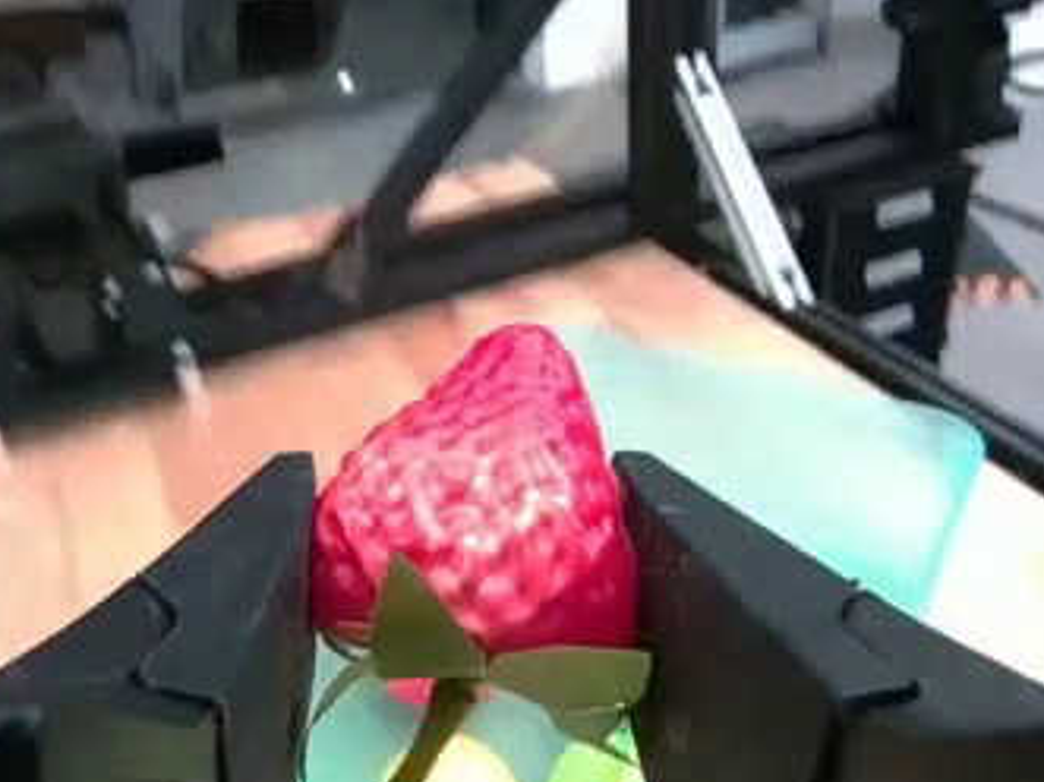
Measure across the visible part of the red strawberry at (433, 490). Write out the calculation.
True span ≈ 2.7 cm
Endpoints: (323, 490), (619, 490)
Span in pixels = 619 - 323 = 296 px
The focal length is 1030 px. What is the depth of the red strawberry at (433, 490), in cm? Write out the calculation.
Distance from the camera = focal length × true span / span in pixels = 1030 × 2.7 / 296 = 9.4 cm
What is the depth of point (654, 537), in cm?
8.9
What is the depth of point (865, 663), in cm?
6.4
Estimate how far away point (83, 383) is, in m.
0.533
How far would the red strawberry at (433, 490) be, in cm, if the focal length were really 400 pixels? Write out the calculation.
Distance from the camera = focal length × true span / span in pixels = 400 × 2.7 / 296 = 3.6 cm
